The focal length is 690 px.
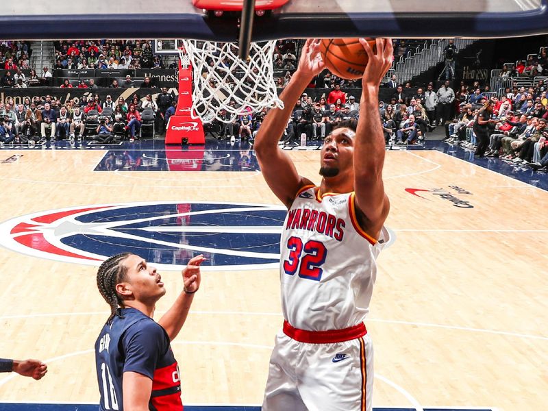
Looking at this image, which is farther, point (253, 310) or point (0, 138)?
point (0, 138)

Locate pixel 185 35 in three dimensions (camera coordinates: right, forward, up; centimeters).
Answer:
(-37, 289, 71)

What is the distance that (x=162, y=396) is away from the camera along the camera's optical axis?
2.83 metres

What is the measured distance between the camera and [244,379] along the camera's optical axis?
17.1ft

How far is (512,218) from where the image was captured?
11.1 meters

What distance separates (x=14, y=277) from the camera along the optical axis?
762 cm

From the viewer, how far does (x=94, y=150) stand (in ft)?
63.2

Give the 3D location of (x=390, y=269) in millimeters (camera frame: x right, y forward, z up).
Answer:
(1380, 8180, -757)

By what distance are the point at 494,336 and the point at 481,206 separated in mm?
6147

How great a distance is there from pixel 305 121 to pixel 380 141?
63.0 ft

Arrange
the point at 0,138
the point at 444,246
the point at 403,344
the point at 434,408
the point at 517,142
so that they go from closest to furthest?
1. the point at 434,408
2. the point at 403,344
3. the point at 444,246
4. the point at 517,142
5. the point at 0,138

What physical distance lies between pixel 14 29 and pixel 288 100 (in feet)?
4.11

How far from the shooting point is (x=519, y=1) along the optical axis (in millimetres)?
2799

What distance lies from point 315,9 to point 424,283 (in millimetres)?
5284

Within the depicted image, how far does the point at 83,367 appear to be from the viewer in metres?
5.37

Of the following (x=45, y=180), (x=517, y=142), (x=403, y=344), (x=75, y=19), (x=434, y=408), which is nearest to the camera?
(x=75, y=19)

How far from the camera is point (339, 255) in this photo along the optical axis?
3270 millimetres

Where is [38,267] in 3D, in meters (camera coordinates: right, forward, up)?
(-2.74, 8.04, -0.72)

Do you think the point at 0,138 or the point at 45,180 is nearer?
the point at 45,180

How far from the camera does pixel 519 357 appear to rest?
5684mm

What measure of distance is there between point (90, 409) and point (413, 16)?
3383mm

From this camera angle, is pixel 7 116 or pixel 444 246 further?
pixel 7 116

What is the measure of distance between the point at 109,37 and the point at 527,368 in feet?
13.9
